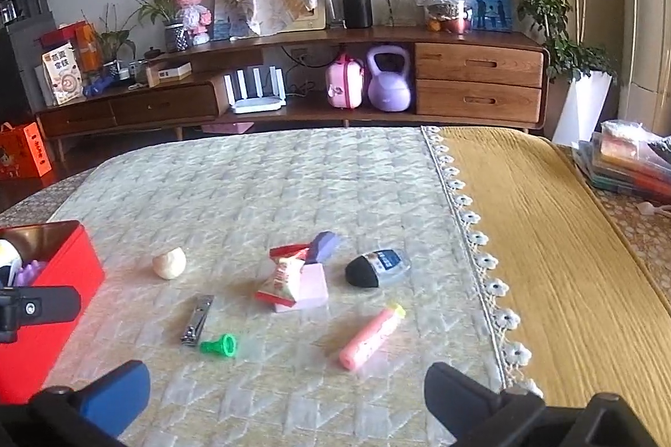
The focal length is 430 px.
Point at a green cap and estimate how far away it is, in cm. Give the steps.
Pixel: (220, 345)
Edge pixels: (199, 345), (237, 345)
Size in pixels = 237 - 199 = 38 px
True size ≈ 2.8 cm
Distance = focal length · true size / size in pixels = 430 · 2.8 / 38 = 31.7 cm
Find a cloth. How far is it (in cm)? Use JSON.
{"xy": [584, 277], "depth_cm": 31.0}
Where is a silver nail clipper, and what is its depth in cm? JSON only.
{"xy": [197, 319], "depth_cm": 33.1}
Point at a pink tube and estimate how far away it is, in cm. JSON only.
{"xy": [370, 338], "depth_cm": 27.8}
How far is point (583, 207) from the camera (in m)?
0.390
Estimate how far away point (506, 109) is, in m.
1.400
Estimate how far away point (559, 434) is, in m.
0.073
